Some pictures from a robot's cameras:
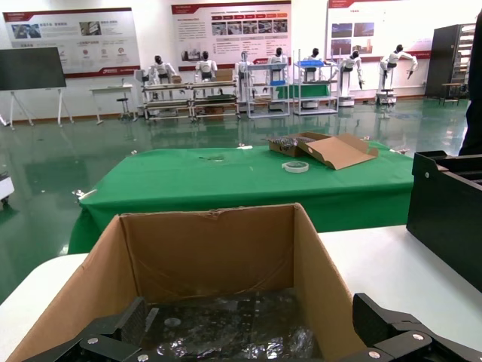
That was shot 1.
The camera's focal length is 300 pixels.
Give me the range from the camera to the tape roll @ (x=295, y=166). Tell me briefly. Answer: The depth is 109.0 cm.
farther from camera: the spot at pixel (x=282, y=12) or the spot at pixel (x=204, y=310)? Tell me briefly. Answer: The spot at pixel (x=282, y=12), it's more distant.
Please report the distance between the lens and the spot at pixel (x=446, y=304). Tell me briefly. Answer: About 41.1 cm from the camera.
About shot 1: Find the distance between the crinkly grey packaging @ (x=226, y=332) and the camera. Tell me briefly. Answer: I'd say 37.5 cm.
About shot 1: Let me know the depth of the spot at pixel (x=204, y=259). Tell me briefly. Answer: Around 41.6 cm.
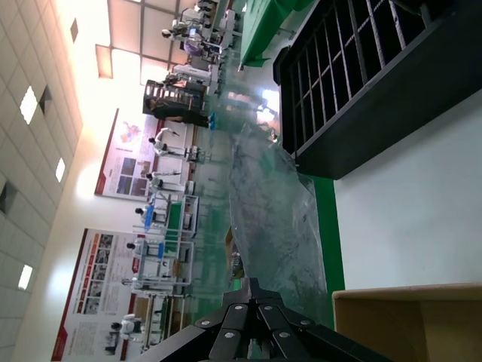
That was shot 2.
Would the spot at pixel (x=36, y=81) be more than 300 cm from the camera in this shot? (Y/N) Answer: Y
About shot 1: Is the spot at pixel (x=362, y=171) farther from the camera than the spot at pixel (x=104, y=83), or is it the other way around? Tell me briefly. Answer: The spot at pixel (x=104, y=83).
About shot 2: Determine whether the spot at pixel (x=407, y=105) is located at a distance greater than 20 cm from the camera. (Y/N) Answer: Y
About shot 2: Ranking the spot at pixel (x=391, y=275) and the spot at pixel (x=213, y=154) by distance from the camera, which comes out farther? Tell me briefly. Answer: That would be the spot at pixel (x=213, y=154).
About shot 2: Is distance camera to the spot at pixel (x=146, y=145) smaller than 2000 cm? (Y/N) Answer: Y
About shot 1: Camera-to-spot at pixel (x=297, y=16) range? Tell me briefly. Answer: Maybe 680.5 cm.
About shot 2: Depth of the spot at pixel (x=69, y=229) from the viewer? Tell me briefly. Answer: Depth: 703.2 cm.
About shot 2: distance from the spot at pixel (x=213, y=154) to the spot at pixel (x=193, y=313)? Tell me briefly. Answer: Close to 315.6 cm.
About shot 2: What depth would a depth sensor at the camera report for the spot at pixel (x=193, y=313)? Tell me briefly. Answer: Looks like 560.9 cm.
